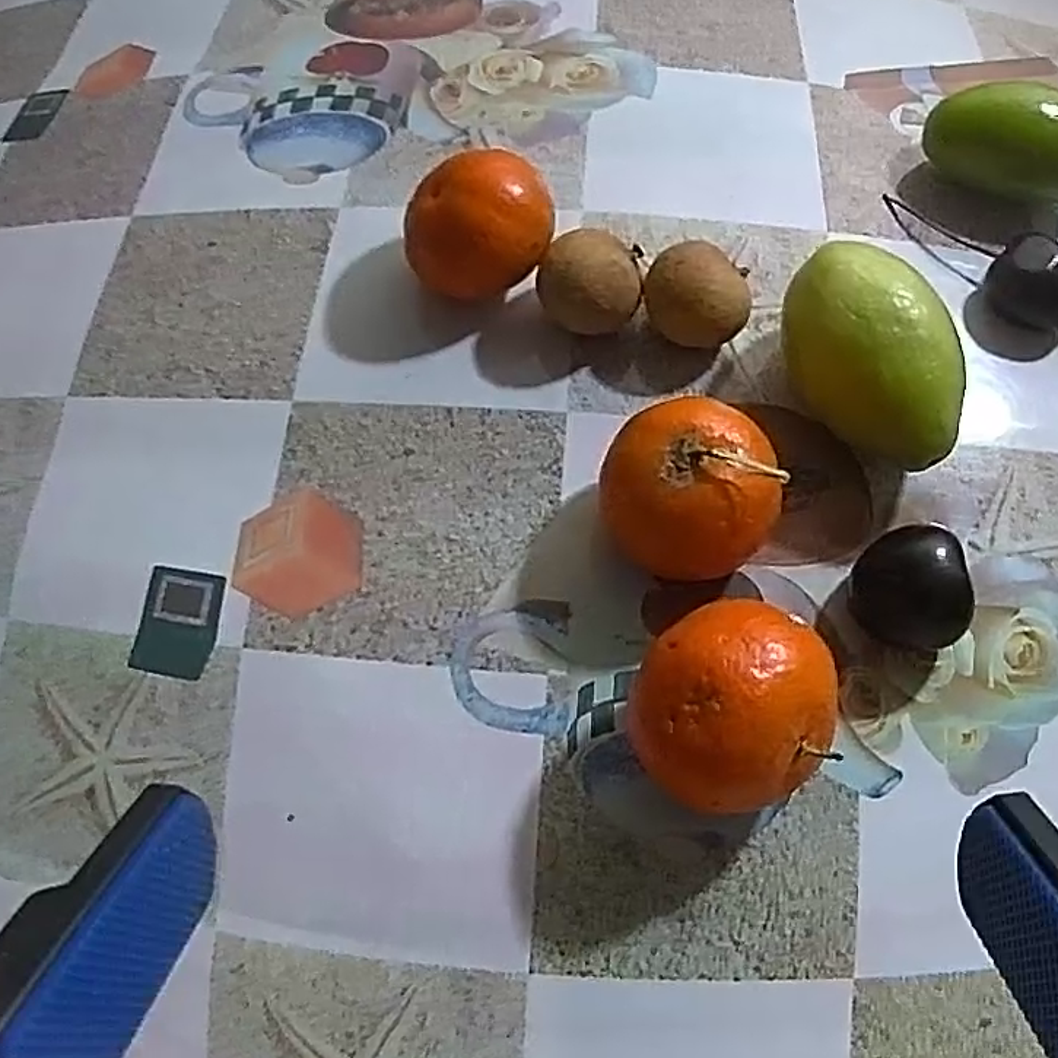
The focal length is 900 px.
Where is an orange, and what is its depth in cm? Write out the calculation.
Pixel: (728, 717)
Endpoints: (657, 782), (811, 629)
Size in pixels = sqrt((811 - 657)^2 + (782 - 629)^2) = 217 px
True size: about 3.8 cm
Depth = focal length * true size / size in pixels = 900 * 3.8 / 217 = 15.8 cm
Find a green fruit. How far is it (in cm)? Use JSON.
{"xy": [874, 362], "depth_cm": 17.6}
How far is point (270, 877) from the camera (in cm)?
16.8
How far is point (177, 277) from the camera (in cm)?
22.1
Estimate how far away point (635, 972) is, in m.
0.163
